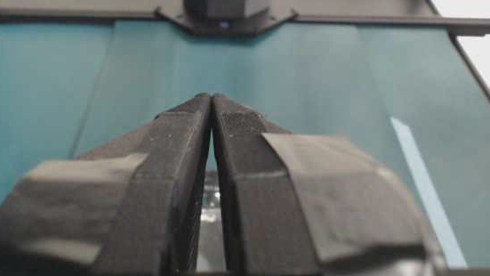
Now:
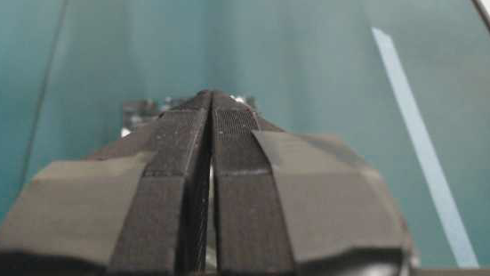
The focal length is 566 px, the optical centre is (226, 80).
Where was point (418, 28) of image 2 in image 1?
[434, 118]
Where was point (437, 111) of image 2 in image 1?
[454, 194]
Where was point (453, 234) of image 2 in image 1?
out of view
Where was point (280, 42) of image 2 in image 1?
[300, 123]
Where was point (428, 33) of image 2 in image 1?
[444, 122]
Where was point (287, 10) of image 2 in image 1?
[308, 95]
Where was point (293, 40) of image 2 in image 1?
[313, 122]
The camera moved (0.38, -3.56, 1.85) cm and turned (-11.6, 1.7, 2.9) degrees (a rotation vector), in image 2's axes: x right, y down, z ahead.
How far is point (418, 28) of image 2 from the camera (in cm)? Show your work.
Match in image 1: (434, 118)
Lens distortion: small
Without the rotation = (434, 118) rotated by (11.6, -1.7, -2.9) degrees = (416, -7)
Disparity in y = -7 - 28 = -35 px
Pixels from centre = -7 - 80 = -87 px
Depth = (focal length × move down - pixels from centre × move ahead) / disparity = (566 × (-3.56) - (-87) × 1.85) / (-35) = (-2014.96 - (-160.95)) / (-35) = -1854.01 / (-35) = 53.0 cm
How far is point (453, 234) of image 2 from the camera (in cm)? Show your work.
Match in image 1: out of view, so can't triangulate
Depth ≈ 37.1 cm
